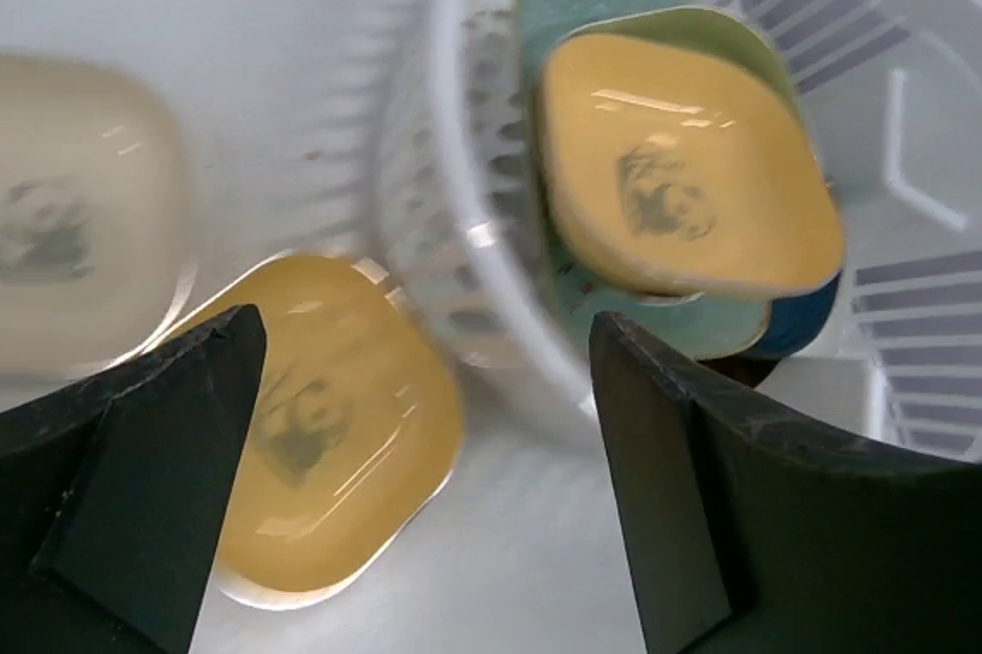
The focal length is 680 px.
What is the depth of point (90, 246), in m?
0.323
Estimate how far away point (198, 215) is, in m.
0.347
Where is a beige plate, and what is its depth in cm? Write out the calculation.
Pixel: (40, 234)
Opposite edges: (51, 59), (51, 375)
Span in the image = 375 - 59 = 316 px
True span ≈ 15.5 cm
Distance from the camera = focal length * true span / span in the image = 680 * 15.5 / 316 = 33.4 cm
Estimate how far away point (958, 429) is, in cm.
37.4
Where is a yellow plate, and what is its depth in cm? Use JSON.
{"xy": [684, 165], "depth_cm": 31.6}
